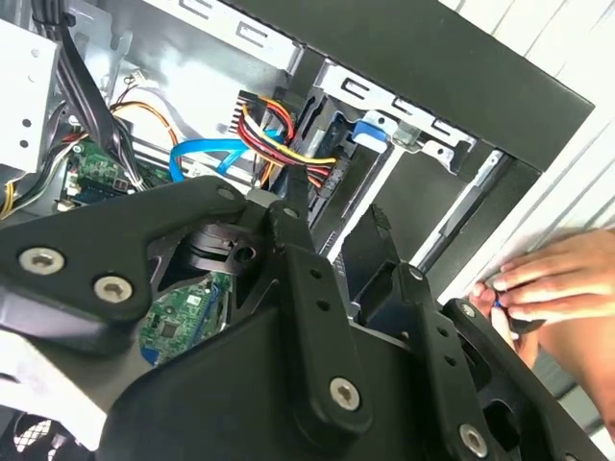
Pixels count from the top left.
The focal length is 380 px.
Given the spot at (285, 281) and the spot at (129, 127), the farther one from the lens is the spot at (129, 127).
The camera is separated from the spot at (66, 58) by 175 millimeters.
Weighing the spot at (219, 140) against the spot at (414, 207) for camera distance, the nearer is the spot at (219, 140).
The depth of the spot at (459, 129) exceeds that of the spot at (43, 253) by 111 millimeters.
Measured point to point, the spot at (414, 207) and the spot at (43, 253) are 228 millimeters apart.
